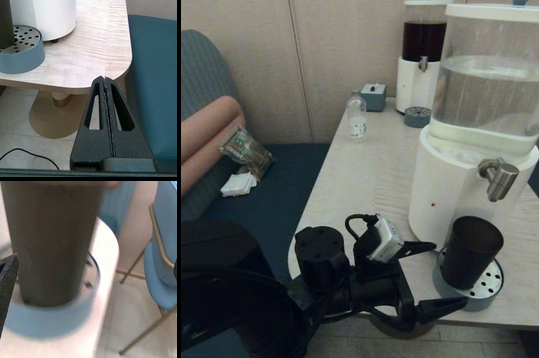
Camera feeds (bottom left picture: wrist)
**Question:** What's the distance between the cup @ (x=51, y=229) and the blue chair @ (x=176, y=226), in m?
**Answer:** about 0.611m

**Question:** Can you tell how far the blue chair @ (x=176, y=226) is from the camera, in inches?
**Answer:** about 26.5in

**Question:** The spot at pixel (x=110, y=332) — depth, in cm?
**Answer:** about 109.4cm

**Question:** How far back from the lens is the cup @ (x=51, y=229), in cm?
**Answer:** about 15.3cm

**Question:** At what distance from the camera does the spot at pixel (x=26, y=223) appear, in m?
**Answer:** about 0.153m

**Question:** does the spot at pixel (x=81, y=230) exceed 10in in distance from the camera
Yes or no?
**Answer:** no

